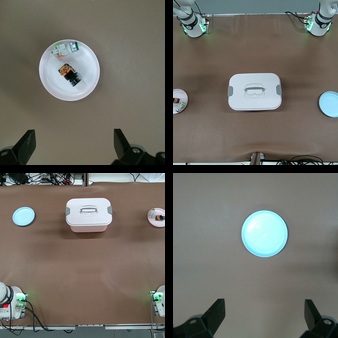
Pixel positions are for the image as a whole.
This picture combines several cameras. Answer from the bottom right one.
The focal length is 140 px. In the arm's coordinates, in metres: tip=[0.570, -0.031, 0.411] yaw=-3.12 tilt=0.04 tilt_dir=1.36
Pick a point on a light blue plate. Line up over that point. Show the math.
Light blue plate: pixel (264, 233)
Going straight down, the gripper lands at: (271, 258)
Offset right in the picture ≈ -0.027 m
Offset up in the picture ≈ 0.105 m
Picture right, in the arm's axes = (cos(yaw), sin(yaw)) = (cos(-3.12), sin(-3.12)) = (-1.000, -0.022)
Picture up, in the arm's axes = (-sin(yaw), cos(yaw)) = (0.022, -1.000)
Move = offset right * picture right + offset up * picture up = -0.027 * (-1.000, -0.022) + 0.105 * (0.022, -1.000) = (0.029, -0.104) m
Target = tip + move = (0.570, -0.031) + (0.029, -0.104) = (0.599, -0.135) m
Distance to move = sqrt(0.029^2 + (-0.104)^2) = 0.108 m
Lined up to begin with (within 0.02 m)? 0.108 >= 0.02, so no
